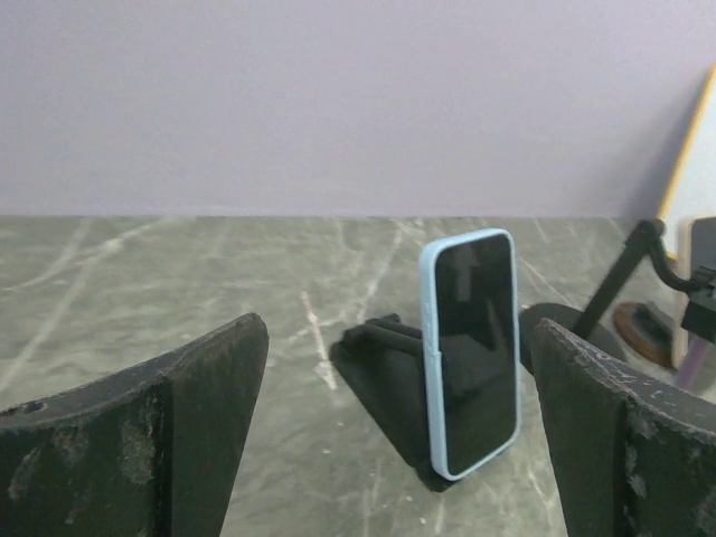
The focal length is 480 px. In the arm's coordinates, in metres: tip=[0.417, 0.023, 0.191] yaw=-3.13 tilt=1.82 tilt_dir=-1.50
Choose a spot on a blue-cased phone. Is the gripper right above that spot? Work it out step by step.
Blue-cased phone: pixel (471, 352)
Going straight down, the gripper lands: below the image
Gap right in the image ~ 0.064 m
Gap up in the image ~ 0.100 m
Image right, in the arm's axes = (cos(yaw), sin(yaw)) = (cos(-3.13), sin(-3.13)) = (-1.000, -0.012)
Image up, in the arm's axes = (-sin(yaw), cos(yaw)) = (0.012, -1.000)
Move = gap right * image right + gap up * image up = 0.064 * (-1.000, -0.012) + 0.100 * (0.012, -1.000) = (-0.063, -0.101) m
New position = tip + move = (0.417, 0.023) + (-0.063, -0.101) = (0.354, -0.078) m
Distance to move = sqrt((-0.063)**2 + (-0.101)**2) = 0.119 m
Lined up (within 0.02 m)? 0.119 >= 0.02, so no
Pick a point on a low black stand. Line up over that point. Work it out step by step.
Low black stand: pixel (382, 360)
Going straight down, the gripper lands: below the image
Gap right in the image ~ 0.021 m
Gap up in the image ~ 0.153 m
Image right, in the arm's axes = (cos(yaw), sin(yaw)) = (cos(-3.13), sin(-3.13)) = (-1.000, -0.012)
Image up, in the arm's axes = (-sin(yaw), cos(yaw)) = (0.012, -1.000)
Move = gap right * image right + gap up * image up = 0.021 * (-1.000, -0.012) + 0.153 * (0.012, -1.000) = (-0.019, -0.153) m
New position = tip + move = (0.417, 0.023) + (-0.019, -0.153) = (0.398, -0.130) m
Distance to move = sqrt((-0.019)**2 + (-0.153)**2) = 0.154 m
Lined up before moving (within 0.02 m)? 0.154 >= 0.02, so no
